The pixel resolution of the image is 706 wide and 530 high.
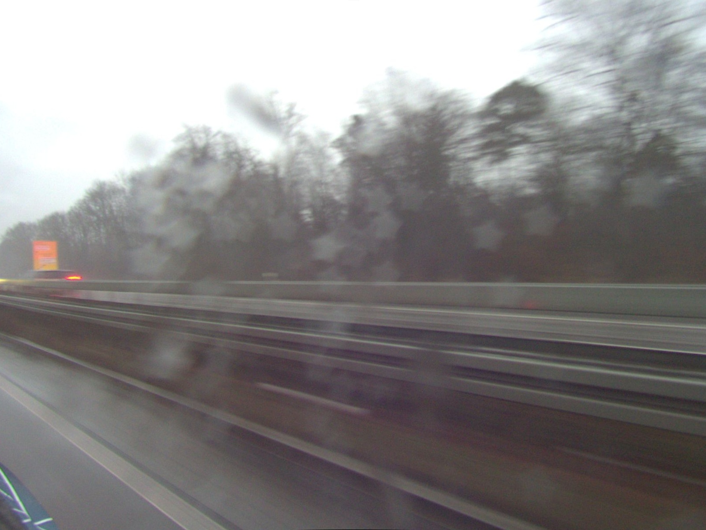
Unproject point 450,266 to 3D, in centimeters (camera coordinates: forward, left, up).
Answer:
(373, -83, -1)

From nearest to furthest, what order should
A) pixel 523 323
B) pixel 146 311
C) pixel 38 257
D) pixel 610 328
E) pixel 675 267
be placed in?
pixel 675 267, pixel 610 328, pixel 523 323, pixel 146 311, pixel 38 257

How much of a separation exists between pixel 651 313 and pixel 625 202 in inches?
1215

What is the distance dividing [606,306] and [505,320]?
735 millimetres

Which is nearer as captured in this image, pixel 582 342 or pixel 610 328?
pixel 610 328

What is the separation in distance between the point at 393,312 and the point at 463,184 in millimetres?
33884

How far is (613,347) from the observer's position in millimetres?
3404

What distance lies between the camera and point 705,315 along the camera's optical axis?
8.42 feet

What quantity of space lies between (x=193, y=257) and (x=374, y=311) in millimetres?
60605

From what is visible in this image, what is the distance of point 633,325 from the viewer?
9.55ft

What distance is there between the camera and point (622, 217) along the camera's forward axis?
95.2 ft

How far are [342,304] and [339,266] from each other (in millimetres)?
380

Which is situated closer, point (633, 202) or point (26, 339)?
point (26, 339)

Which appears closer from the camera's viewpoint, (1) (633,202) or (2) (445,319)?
(2) (445,319)

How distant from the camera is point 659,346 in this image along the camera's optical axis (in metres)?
3.22

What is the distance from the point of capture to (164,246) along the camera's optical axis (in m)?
65.3

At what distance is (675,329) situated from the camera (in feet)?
9.23

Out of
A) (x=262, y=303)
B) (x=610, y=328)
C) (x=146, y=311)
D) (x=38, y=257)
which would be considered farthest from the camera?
(x=38, y=257)

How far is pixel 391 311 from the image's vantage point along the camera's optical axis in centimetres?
412

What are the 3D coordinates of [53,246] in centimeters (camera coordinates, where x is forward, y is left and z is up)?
(6699, 4529, 273)

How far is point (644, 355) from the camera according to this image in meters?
3.29

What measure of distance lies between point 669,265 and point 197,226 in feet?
230

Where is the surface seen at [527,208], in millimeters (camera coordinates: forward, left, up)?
(33805, -13517, 4251)
